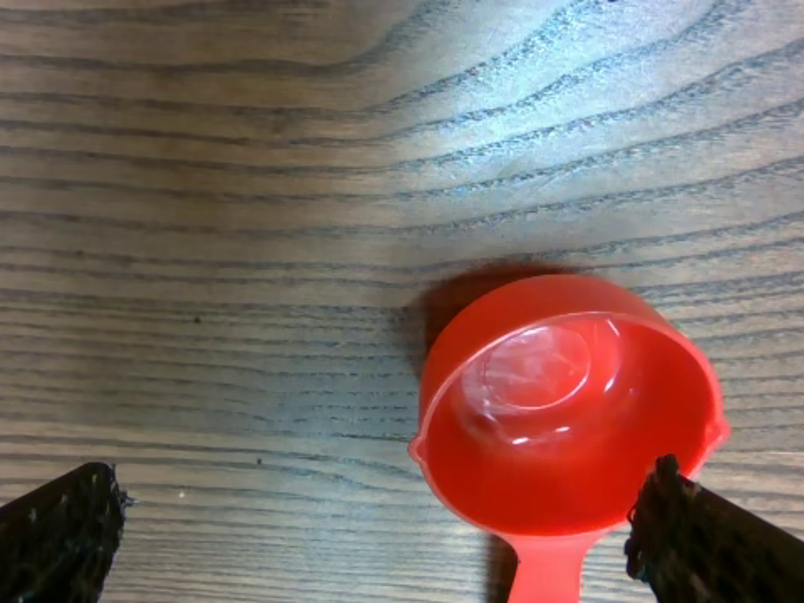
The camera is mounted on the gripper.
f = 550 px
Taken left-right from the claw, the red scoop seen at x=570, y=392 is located 4.9 centimetres to the right.
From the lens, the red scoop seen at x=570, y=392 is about 14.4 centimetres away.
